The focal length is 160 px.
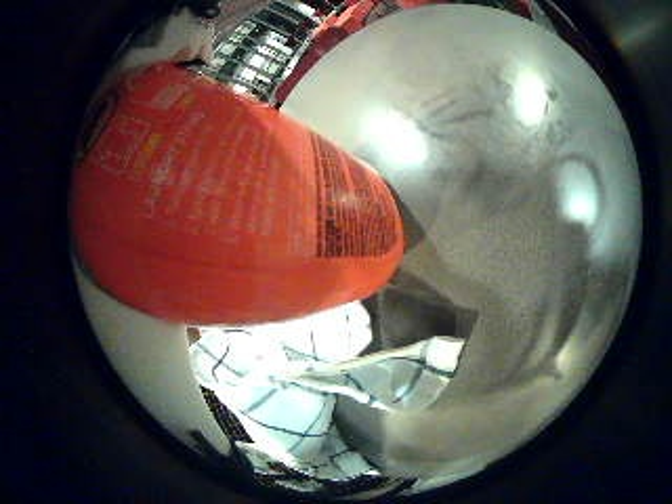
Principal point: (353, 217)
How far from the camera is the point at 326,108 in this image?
20.4 cm

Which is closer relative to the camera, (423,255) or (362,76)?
(423,255)

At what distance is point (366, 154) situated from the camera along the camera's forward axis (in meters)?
0.13

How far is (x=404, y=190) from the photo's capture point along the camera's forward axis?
4.06 inches

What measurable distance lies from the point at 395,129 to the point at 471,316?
13.6 centimetres

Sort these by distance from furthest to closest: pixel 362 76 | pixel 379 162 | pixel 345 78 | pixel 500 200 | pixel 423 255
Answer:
1. pixel 345 78
2. pixel 362 76
3. pixel 379 162
4. pixel 423 255
5. pixel 500 200

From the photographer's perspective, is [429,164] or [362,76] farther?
[362,76]

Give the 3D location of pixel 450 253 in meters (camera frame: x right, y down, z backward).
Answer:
(0.050, 0.023, -0.077)

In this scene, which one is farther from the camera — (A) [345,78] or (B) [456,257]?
(A) [345,78]

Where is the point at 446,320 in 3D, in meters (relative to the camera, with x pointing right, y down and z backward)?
(0.049, 0.061, -0.070)

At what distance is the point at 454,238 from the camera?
0.254 feet

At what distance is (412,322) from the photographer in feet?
0.27

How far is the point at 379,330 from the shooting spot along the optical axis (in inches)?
3.73

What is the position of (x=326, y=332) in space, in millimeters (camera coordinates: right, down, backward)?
(-29, 109, -118)

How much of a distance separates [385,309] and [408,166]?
9.9 centimetres

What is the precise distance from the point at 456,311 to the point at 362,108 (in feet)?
0.62

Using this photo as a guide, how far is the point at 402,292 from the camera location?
91 millimetres

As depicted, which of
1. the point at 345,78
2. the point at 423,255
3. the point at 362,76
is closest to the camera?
the point at 423,255

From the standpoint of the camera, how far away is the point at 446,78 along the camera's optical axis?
0.292ft

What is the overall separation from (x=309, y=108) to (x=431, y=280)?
1.037 feet

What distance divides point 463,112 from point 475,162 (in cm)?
3.9

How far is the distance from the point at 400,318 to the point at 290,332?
155 millimetres

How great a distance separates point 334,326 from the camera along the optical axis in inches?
4.41
